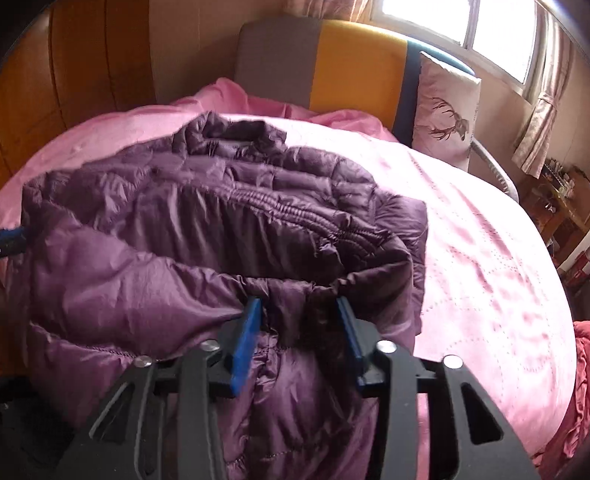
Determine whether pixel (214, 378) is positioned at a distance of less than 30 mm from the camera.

no

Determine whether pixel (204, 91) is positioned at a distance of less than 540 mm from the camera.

no

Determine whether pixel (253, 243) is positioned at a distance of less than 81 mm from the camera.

no

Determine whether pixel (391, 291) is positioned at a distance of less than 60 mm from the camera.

no

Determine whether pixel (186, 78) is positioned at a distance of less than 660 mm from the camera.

no

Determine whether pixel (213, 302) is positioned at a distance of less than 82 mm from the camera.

no

